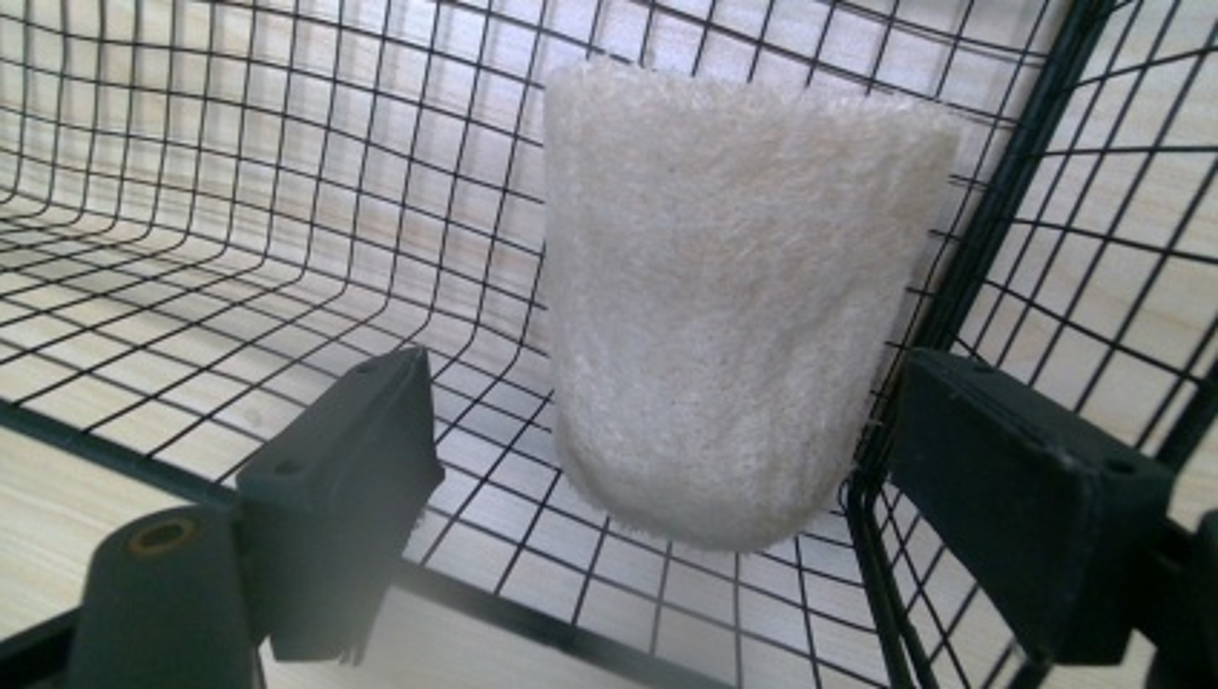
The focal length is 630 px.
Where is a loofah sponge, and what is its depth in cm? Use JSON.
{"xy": [742, 205], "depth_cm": 7.1}
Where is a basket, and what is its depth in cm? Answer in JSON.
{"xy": [271, 185], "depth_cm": 17.4}
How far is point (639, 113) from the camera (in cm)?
7.0
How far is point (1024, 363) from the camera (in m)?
0.140
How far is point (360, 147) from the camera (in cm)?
16.5
